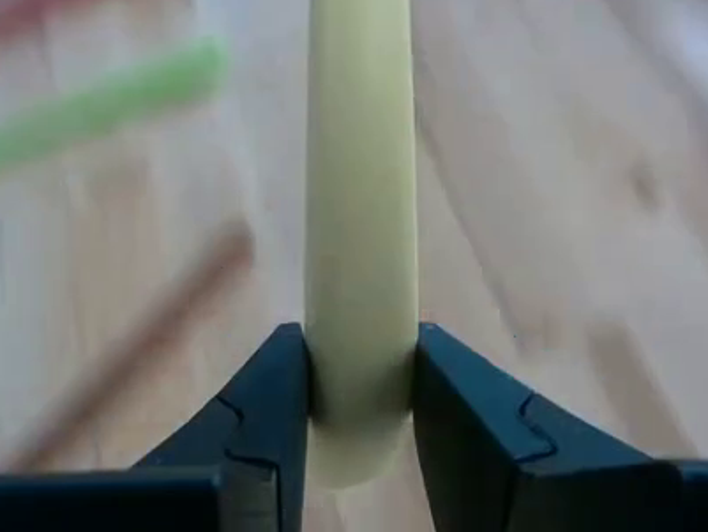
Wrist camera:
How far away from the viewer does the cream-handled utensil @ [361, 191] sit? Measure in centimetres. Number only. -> 9.6
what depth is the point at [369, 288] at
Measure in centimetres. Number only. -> 9.5
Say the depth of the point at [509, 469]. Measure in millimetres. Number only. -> 66
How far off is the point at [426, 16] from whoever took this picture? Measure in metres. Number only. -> 0.305
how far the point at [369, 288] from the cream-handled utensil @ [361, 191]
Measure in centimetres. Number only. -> 1.6
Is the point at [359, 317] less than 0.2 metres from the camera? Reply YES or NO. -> YES
